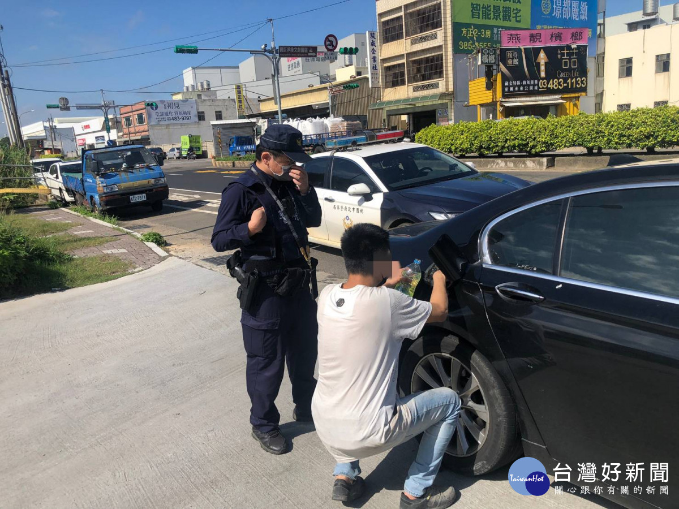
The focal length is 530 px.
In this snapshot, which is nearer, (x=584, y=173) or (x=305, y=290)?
(x=584, y=173)

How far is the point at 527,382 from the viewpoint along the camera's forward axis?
2449 mm

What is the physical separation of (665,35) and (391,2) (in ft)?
66.7

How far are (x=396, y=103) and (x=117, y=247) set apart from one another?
3749cm

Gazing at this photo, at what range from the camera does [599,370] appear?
2.17 metres

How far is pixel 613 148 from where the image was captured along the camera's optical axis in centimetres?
1655

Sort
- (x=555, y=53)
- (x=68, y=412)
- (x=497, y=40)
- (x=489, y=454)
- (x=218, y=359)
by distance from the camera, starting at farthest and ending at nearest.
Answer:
(x=497, y=40), (x=555, y=53), (x=218, y=359), (x=68, y=412), (x=489, y=454)

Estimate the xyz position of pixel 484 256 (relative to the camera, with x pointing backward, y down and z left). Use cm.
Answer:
(-278, 1, -76)

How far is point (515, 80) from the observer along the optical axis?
31391mm

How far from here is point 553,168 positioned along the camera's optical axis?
1736 centimetres

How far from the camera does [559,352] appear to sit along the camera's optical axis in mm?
2303

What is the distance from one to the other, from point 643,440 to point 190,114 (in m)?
81.0

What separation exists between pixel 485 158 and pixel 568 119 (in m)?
3.24

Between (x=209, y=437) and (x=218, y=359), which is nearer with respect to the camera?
(x=209, y=437)

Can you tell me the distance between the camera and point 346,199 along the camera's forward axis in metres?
7.20

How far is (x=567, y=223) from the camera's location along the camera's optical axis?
2.47m

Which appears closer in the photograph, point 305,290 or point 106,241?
point 305,290

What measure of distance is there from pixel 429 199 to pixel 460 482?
376 centimetres

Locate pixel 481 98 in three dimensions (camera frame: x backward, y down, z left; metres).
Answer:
(-33.97, -9.97, -9.07)

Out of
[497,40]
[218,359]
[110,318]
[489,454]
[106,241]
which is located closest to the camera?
[489,454]

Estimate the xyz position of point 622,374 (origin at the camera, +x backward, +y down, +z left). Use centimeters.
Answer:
(-209, 47, -112)

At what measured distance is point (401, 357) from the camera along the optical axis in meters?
3.07

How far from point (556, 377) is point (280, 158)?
1.87 m
